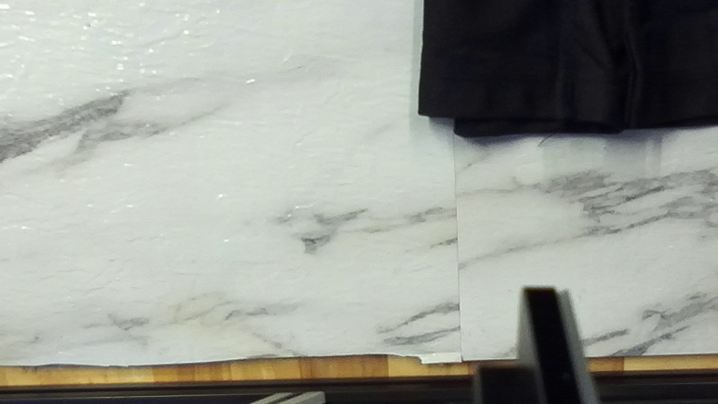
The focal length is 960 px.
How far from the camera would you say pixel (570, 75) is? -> 47.6 centimeters
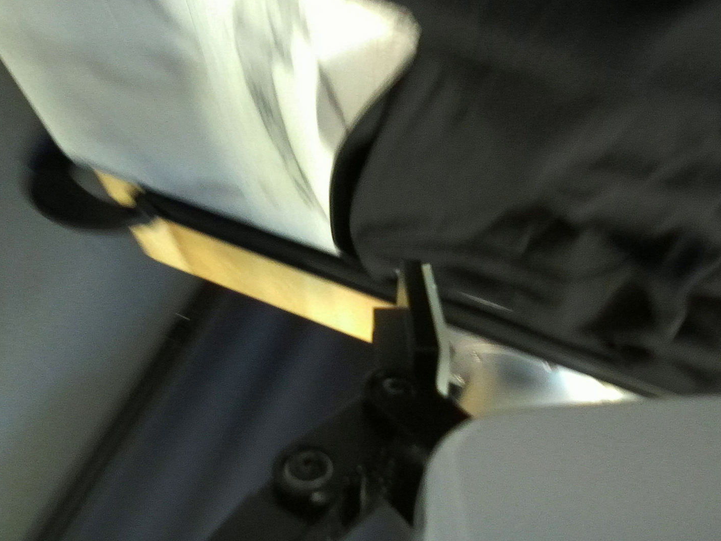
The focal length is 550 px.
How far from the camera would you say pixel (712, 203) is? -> 19.1 centimeters
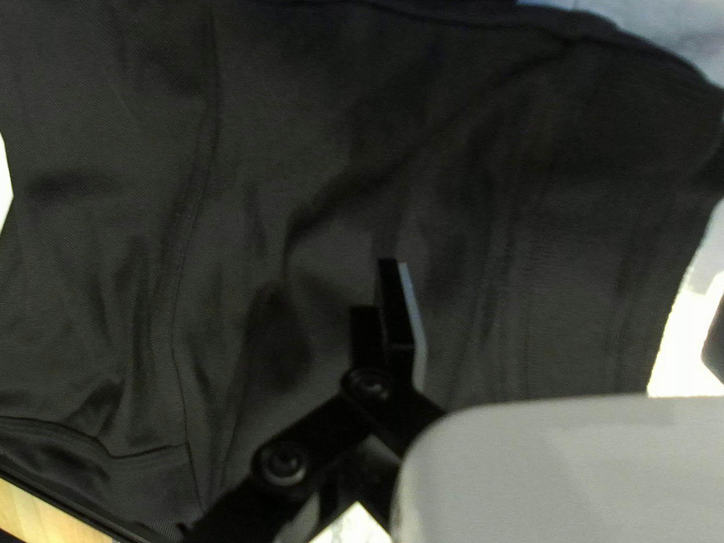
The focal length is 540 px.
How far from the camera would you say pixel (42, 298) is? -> 22.9 centimeters
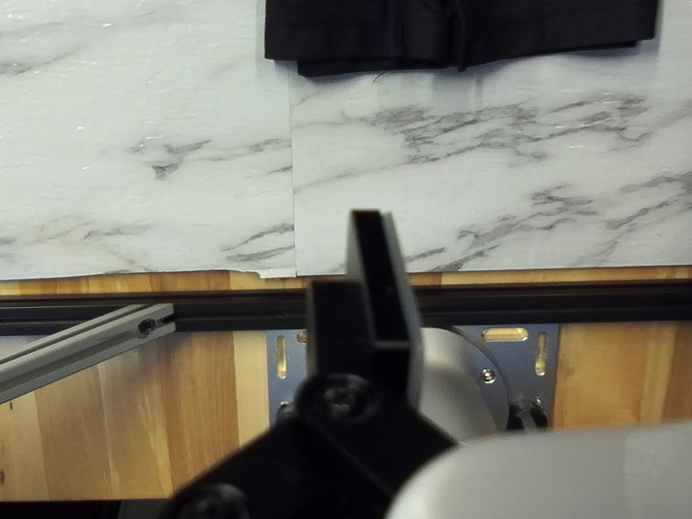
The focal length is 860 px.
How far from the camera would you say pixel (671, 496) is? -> 7.6 centimeters
